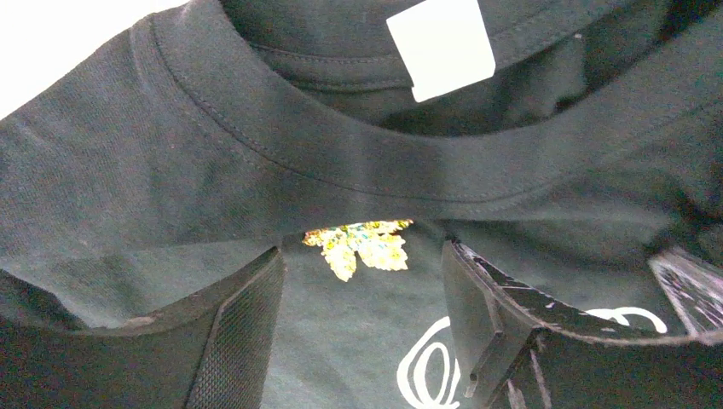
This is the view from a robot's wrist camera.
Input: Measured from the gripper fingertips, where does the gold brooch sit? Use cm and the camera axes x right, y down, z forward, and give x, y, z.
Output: (0.0, -0.5, 0.6)
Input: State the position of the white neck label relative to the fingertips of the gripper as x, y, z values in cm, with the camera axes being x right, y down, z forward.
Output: (2.3, -7.7, -2.7)
